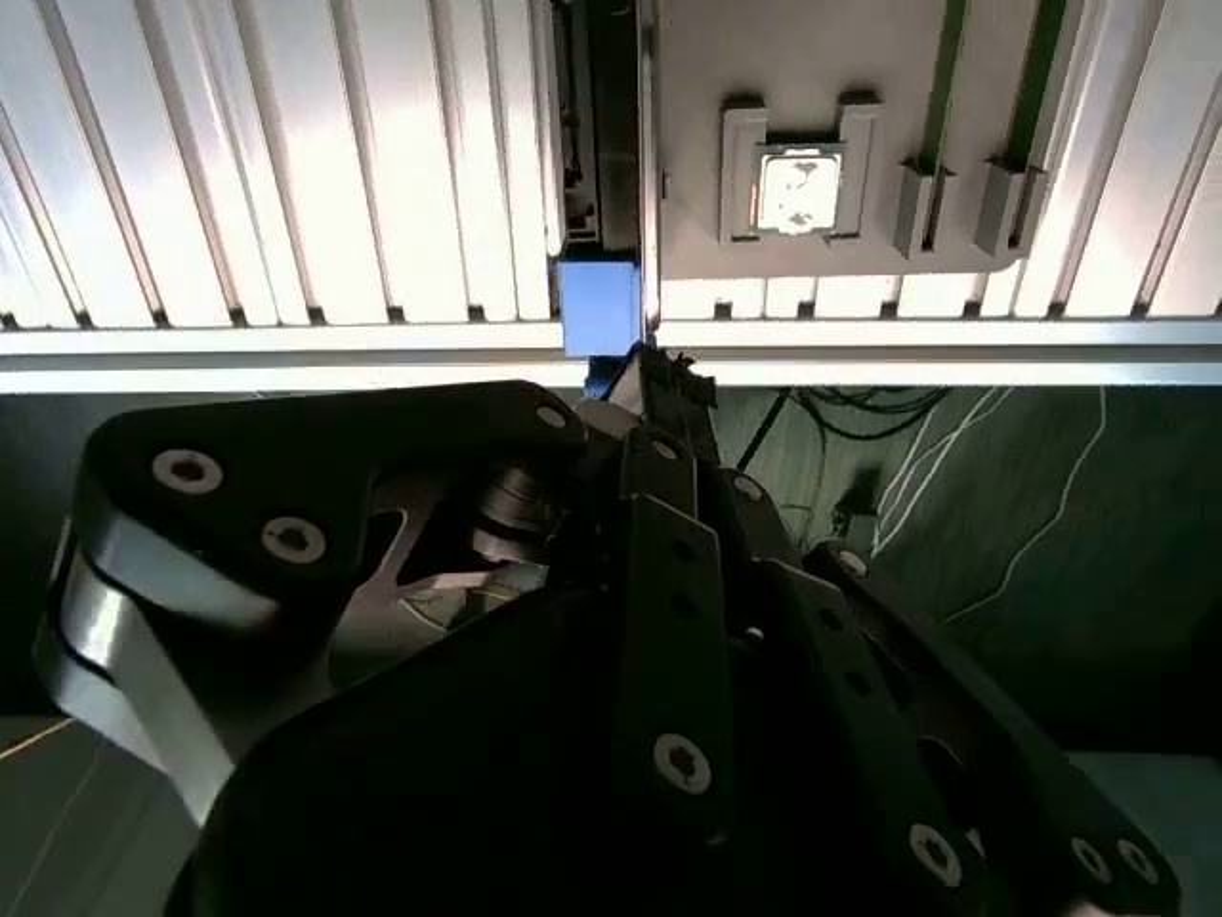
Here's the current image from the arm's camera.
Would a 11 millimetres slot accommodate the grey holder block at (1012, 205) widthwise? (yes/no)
No.
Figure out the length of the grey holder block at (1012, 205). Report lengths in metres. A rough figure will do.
0.03
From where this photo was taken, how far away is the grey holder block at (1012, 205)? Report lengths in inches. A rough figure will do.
12
